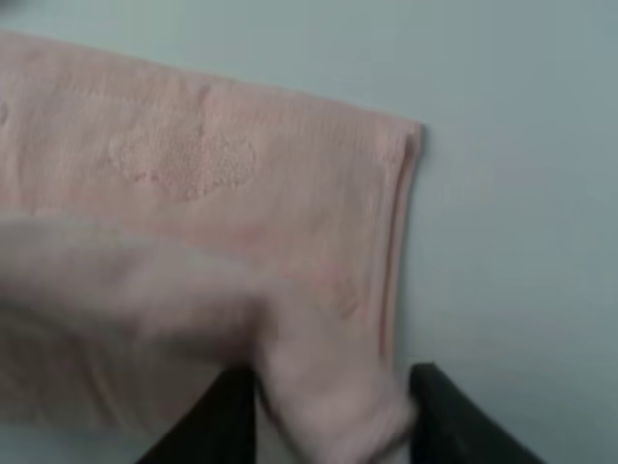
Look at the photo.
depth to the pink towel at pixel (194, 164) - 21.2 centimeters
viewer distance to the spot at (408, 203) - 22.6 centimeters
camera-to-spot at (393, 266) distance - 21.6 centimeters
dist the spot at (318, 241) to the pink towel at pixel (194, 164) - 5.2 centimeters
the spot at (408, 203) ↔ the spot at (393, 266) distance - 2.7 centimeters
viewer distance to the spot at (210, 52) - 22.4 centimeters
